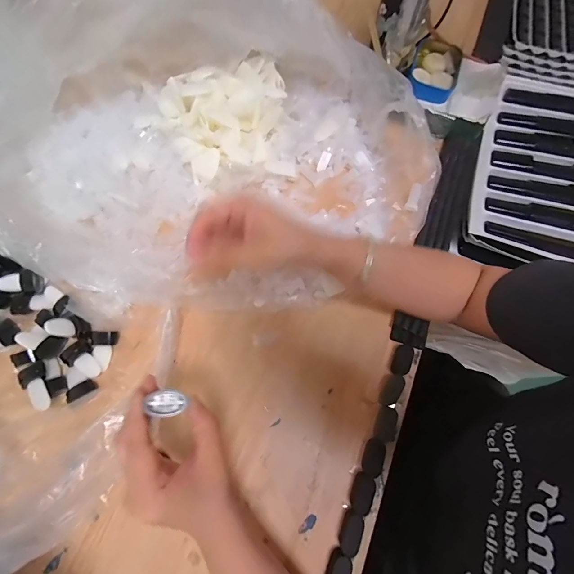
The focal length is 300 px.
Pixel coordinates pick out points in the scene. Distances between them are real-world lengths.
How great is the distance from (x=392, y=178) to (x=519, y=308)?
238 millimetres

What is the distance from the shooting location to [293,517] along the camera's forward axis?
0.325m

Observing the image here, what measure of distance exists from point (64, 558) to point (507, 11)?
135.2cm

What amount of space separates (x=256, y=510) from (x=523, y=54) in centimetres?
123.4

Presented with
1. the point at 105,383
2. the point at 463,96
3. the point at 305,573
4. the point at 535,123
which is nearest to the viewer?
the point at 305,573

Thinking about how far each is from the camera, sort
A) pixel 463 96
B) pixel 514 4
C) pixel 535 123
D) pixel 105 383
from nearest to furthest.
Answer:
pixel 105 383 < pixel 463 96 < pixel 535 123 < pixel 514 4

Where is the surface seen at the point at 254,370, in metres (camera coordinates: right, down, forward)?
(-0.040, 0.102, 0.368)

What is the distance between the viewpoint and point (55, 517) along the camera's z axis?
0.310 meters

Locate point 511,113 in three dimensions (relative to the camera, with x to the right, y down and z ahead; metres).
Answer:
(0.387, -0.299, 0.516)

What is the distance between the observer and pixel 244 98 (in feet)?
1.402

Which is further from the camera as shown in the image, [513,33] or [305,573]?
[513,33]

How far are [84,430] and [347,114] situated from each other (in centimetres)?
54.4

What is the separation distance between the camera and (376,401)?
14.11 inches

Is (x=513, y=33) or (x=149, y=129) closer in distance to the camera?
(x=149, y=129)

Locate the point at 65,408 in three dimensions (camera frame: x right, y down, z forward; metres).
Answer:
(-0.256, 0.141, 0.347)

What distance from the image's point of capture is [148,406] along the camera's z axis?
23.6 cm

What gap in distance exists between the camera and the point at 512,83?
0.525 m

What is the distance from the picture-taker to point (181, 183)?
0.431 meters

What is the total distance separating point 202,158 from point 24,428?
39.7 cm

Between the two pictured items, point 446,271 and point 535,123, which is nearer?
point 446,271

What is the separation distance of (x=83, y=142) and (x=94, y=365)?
0.328 metres

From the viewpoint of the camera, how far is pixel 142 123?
439 mm

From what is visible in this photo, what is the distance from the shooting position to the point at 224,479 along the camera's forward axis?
9.58 inches
